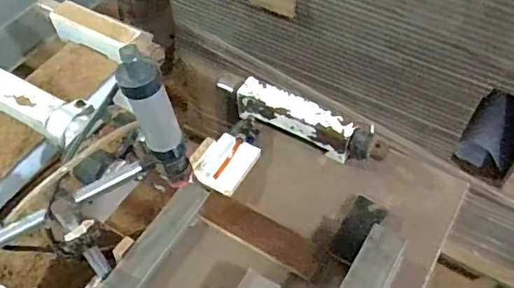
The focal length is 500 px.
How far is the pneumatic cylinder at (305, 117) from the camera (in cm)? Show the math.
Edges: (217, 86), (369, 148)
Real size ≈ 27.1 cm
Apparent size = sqrt((369 - 217)^2 + (148 - 86)^2) = 164 px
Distance from the camera = focal length * real size / apparent size = 500 * 27.1 / 164 = 82.6 cm
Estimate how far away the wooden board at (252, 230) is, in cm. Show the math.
Edges: (207, 198), (318, 267)
Real size ≈ 19.3 cm
Apparent size = sqrt((318 - 207)^2 + (267 - 198)^2) = 131 px
Distance from the camera = focal length * real size / apparent size = 500 * 19.3 / 131 = 73.7 cm
